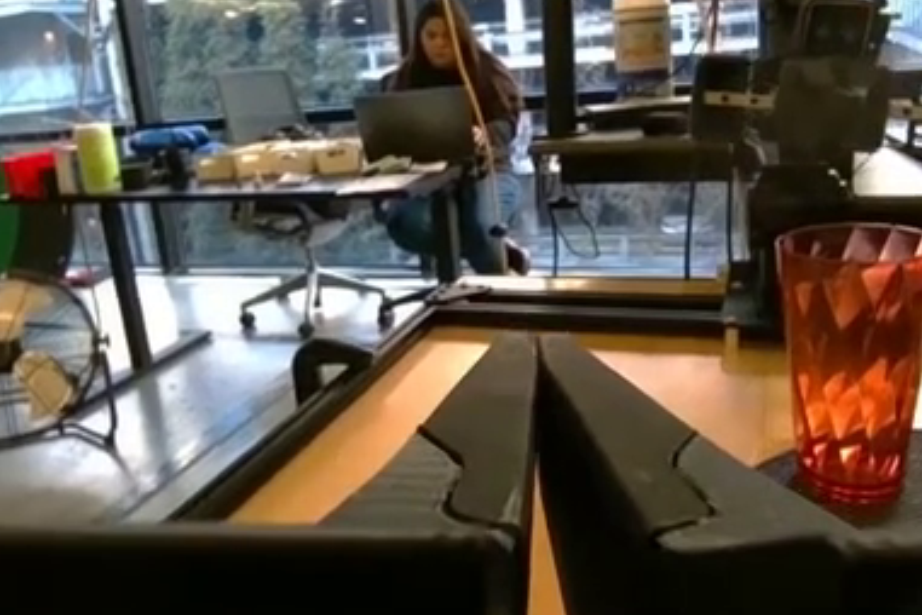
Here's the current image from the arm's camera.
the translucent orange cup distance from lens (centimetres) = 45.0
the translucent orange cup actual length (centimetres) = 18.0
